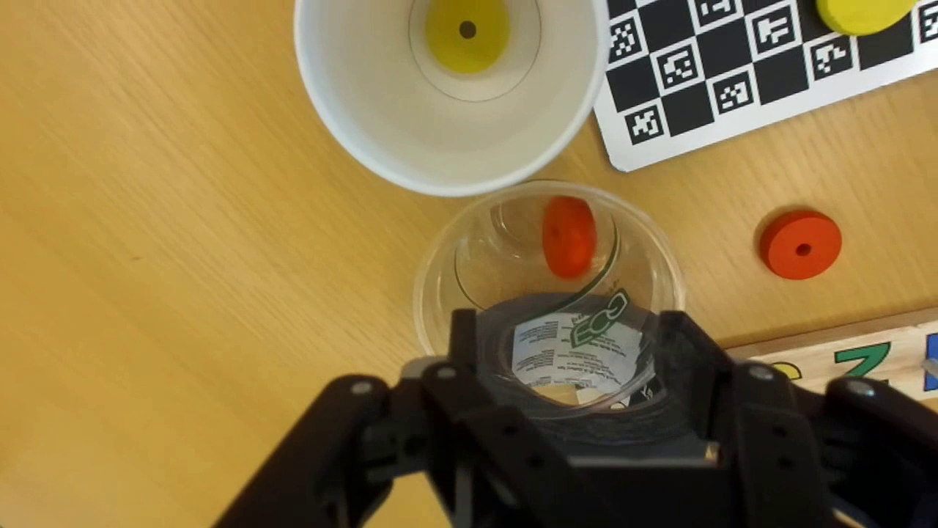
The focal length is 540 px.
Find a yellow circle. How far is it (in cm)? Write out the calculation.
Pixel: (467, 23)
Opposite edges: (426, 37), (508, 37)
Size in pixels = 508 - 426 = 82 px
Physical size: about 3.7 cm
Depth = focal length * physical size / size in pixels = 540 * 3.7 / 82 = 24.4 cm
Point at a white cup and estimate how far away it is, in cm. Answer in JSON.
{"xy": [454, 133], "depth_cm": 21.8}
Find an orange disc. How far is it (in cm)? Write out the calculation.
Pixel: (802, 240)
Opposite edges: (800, 210), (800, 279)
Size in pixels = 279 - 210 = 69 px
Physical size: about 3.7 cm
Depth = focal length * physical size / size in pixels = 540 * 3.7 / 69 = 29.0 cm
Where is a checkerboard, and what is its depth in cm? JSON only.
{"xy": [724, 64], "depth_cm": 24.0}
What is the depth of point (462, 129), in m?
0.225
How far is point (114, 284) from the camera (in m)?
0.334
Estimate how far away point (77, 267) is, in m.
0.330
